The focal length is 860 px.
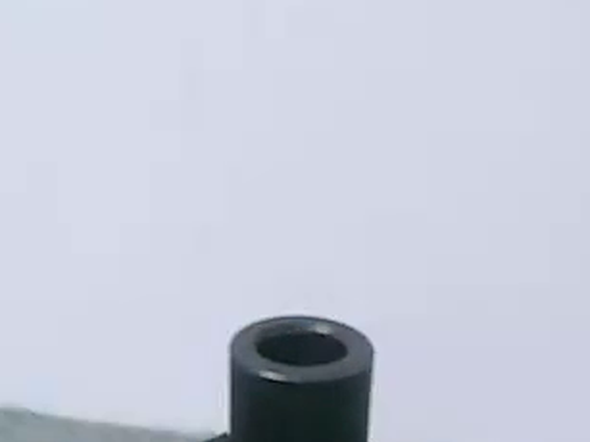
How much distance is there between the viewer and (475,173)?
0.352 metres

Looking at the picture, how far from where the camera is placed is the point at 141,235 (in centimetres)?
40.6

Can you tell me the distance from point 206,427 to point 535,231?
18.1 cm

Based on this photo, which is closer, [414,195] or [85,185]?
[414,195]

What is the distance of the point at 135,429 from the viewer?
1.375 ft

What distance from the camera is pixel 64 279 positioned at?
1.388ft

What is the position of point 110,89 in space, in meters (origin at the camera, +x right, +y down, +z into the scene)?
(-0.082, -0.058, 0.398)

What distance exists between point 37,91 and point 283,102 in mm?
118

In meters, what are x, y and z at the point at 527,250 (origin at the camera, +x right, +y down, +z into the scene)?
(0.096, 0.012, 0.351)

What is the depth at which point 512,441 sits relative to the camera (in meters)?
0.365

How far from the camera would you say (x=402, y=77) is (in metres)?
0.356

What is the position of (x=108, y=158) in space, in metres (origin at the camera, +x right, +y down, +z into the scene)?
(-0.084, -0.028, 0.404)

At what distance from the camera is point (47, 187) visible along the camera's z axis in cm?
41.7

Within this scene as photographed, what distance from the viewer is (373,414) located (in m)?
0.384

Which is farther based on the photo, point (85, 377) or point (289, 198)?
point (85, 377)

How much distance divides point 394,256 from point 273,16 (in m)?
0.112

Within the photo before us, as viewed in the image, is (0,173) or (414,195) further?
(0,173)

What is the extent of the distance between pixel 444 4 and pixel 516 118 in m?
0.053

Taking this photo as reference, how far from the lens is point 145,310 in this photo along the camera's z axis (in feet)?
1.353

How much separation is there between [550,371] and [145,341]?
0.189 meters

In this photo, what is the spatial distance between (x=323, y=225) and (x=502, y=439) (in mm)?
121
